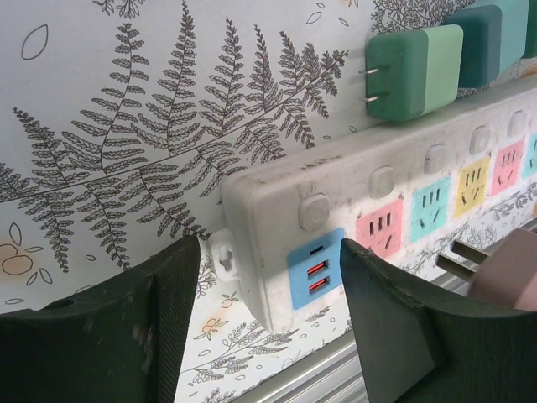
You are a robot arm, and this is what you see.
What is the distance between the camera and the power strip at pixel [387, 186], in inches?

Somewhere near 6.4 inches.

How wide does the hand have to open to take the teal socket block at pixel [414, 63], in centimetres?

I'd say 4.8 centimetres.

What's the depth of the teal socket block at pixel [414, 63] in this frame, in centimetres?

15.3 centimetres, roughly.

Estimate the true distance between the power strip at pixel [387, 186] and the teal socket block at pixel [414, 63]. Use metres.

About 0.059 metres apart.

